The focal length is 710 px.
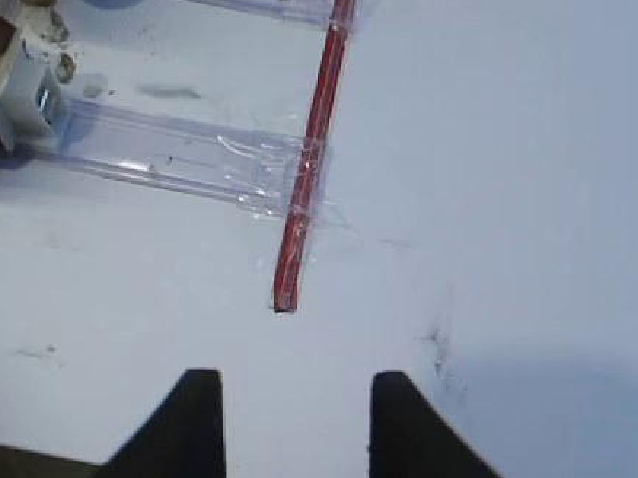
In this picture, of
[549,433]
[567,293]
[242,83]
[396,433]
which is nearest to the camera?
[396,433]

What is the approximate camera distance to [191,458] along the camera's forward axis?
0.300ft

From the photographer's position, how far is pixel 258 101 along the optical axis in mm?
348

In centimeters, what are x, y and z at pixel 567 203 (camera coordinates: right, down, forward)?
(11.8, -1.7, 34.3)

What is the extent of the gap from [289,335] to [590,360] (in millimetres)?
132

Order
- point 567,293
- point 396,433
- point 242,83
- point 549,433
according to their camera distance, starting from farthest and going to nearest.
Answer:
point 242,83
point 567,293
point 549,433
point 396,433

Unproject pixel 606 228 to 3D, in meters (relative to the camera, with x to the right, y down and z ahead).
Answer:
(0.135, -0.005, 0.340)

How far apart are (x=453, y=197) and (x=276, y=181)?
0.277ft

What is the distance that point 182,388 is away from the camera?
0.109 meters

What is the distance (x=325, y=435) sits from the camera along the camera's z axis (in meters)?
0.293

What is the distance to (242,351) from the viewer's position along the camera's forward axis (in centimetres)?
30.2

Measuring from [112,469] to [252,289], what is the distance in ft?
0.746

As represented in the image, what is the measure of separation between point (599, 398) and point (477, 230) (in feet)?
0.289

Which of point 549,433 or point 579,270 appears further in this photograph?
point 579,270

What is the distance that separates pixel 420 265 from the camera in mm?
324

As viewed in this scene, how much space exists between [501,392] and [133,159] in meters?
0.195

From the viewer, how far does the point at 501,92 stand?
14.28 inches

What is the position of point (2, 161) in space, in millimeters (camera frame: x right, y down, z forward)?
(-145, -36, 323)

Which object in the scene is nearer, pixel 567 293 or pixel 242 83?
pixel 567 293

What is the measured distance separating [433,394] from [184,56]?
20.1cm

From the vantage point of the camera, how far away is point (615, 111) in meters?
0.365

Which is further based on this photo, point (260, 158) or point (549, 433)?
point (260, 158)

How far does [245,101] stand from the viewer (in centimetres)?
34.7
